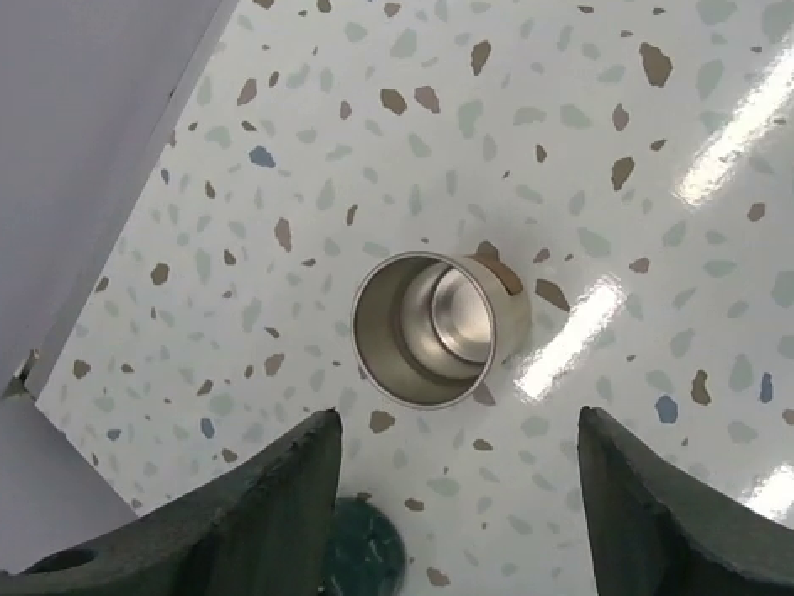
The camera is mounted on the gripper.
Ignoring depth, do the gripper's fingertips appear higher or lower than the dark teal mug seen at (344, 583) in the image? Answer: higher
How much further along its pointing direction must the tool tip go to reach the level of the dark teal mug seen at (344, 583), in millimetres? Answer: about 49 mm
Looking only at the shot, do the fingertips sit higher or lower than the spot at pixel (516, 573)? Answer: higher
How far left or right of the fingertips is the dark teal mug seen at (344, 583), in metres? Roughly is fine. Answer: left 0.08 m
